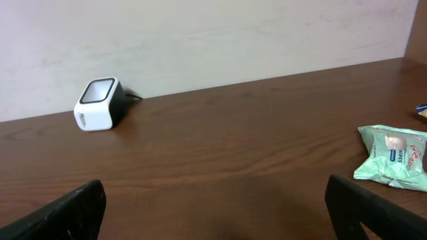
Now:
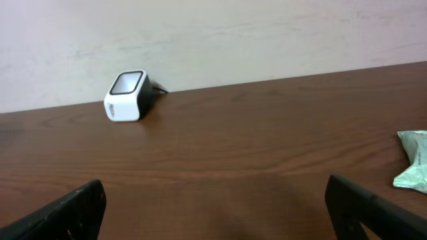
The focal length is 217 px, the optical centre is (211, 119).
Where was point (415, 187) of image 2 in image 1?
[372, 178]
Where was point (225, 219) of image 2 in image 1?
[199, 223]
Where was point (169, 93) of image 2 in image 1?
[143, 99]
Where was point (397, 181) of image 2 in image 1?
[357, 174]
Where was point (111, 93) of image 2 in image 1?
[81, 102]
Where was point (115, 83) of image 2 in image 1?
[86, 92]
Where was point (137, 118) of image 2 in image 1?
[110, 126]
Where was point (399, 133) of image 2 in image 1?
[359, 128]
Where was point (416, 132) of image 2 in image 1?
[373, 126]
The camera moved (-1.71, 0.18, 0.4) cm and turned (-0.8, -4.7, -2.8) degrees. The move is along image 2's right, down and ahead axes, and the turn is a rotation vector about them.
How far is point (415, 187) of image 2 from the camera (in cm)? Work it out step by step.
In image 1: (372, 178)
Lens distortion: small
With the camera's turn undone = (372, 178) rotated by (0.8, 4.7, 2.8) degrees = (397, 187)
Parallax in x = 397 - 415 = -18 px
Pixels from centre = 397 - 211 = 186 px
Depth = (focal length * move right - pixels from centre * move ahead) / parallax = (217 * (-1.71) - 186 * 0.4) / (-18) = (-371.07 - 74.4) / (-18) = -445.47 / (-18) = 24.7 cm
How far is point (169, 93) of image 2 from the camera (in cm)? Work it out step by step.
In image 1: (143, 99)
Lens distortion: small
With the camera's turn undone = (143, 99) rotated by (0.8, 4.7, 2.8) degrees = (163, 94)
Parallax in x = 163 - 169 = -6 px, too small to triangulate
Depth ≈ 62.8 cm
